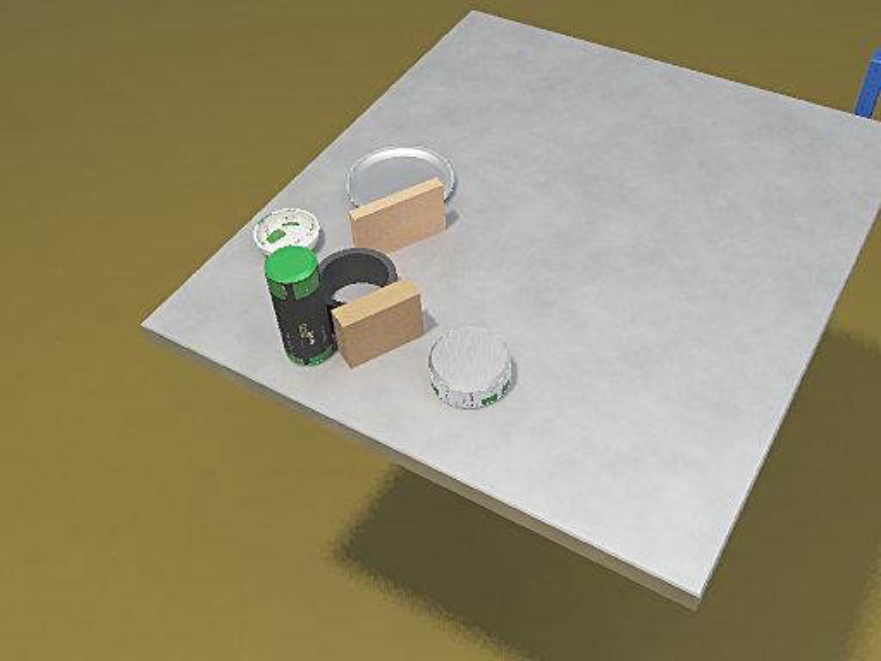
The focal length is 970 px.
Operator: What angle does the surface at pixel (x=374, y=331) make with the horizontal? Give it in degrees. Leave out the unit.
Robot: 90
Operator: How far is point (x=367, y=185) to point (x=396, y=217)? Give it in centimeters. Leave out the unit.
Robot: 13
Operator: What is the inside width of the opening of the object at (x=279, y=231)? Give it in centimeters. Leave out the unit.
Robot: 7
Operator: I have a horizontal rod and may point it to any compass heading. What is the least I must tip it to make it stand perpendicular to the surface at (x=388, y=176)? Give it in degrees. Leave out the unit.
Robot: 90
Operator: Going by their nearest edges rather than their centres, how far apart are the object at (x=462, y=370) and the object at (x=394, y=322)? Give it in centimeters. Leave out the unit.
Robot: 4
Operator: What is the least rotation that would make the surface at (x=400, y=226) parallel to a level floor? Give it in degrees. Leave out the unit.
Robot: 90
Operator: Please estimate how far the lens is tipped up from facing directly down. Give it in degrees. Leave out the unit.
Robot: 42
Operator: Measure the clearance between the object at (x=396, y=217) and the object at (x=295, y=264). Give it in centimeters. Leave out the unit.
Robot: 11
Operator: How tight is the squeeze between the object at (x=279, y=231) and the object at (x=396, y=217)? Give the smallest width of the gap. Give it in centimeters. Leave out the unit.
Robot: 5
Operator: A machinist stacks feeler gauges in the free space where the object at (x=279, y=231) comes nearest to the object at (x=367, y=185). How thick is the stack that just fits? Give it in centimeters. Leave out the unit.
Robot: 6
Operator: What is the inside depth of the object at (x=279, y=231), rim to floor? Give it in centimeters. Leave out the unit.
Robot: 2
